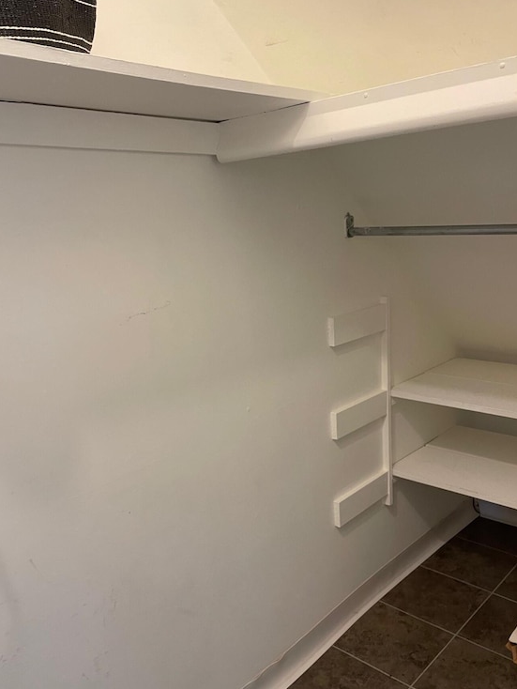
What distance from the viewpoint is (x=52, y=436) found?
4.28 feet

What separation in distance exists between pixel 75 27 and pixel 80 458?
0.85 metres

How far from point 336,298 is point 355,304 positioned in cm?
11

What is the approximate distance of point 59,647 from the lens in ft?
4.44

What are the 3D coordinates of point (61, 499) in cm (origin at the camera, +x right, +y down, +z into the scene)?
(-43, 34, 133)

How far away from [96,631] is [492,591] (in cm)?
155

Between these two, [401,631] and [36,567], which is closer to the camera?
[36,567]

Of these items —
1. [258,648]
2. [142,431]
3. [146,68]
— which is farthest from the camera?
[258,648]

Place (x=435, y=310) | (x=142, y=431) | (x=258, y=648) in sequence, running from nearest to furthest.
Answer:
(x=142, y=431)
(x=258, y=648)
(x=435, y=310)

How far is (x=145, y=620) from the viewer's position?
1.52 metres

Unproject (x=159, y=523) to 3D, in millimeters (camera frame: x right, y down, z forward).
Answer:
(-249, 448, 1532)

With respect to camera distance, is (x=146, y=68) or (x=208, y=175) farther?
(x=208, y=175)

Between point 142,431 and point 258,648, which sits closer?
point 142,431

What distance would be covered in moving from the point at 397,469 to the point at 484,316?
2.14ft

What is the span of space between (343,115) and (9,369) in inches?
33.4

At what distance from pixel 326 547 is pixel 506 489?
2.14 ft

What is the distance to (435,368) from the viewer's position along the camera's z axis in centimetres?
247

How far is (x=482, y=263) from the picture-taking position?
199 cm

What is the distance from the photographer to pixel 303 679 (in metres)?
1.95

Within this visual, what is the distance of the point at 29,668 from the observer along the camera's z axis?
4.28 feet

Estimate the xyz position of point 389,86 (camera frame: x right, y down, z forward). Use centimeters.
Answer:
(25, -49, 118)

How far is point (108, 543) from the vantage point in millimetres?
1430

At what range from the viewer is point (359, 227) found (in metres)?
2.00
